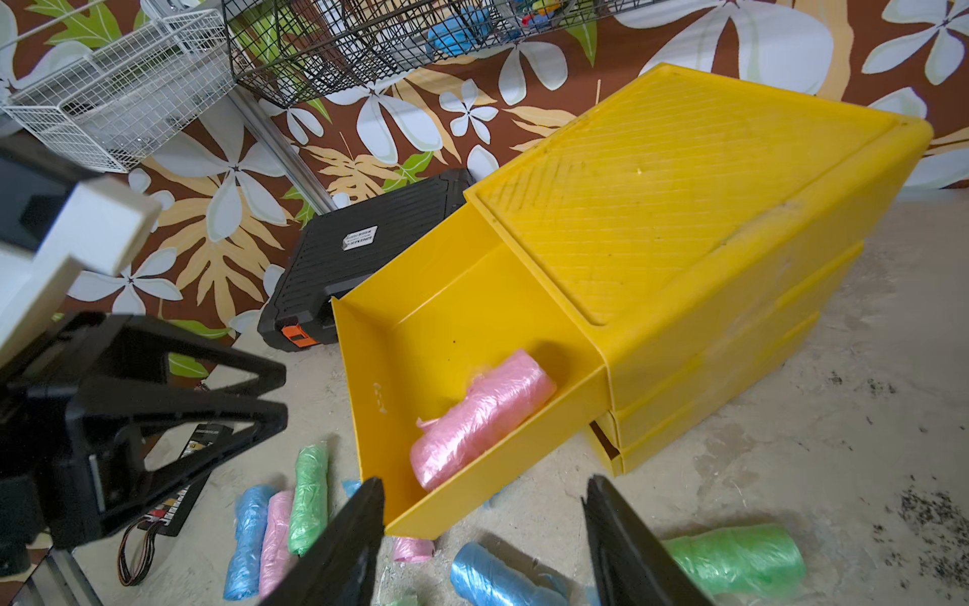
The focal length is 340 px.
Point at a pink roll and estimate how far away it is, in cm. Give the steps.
Position in the image: (513, 390)
Opposite edges: (414, 471), (540, 367)
Span in the image = sqrt((540 - 414)^2 + (471 - 367)^2) = 163 px
Real span: about 9.9 cm
Depth = focal length * real span / span in the image = 340 * 9.9 / 163 = 20.7 cm
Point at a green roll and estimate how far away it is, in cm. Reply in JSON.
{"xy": [308, 522], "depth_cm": 37.4}
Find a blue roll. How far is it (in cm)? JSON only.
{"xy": [254, 501], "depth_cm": 41.6}
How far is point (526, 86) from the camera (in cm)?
48.2
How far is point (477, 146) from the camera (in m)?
0.589
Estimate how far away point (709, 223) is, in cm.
18.7
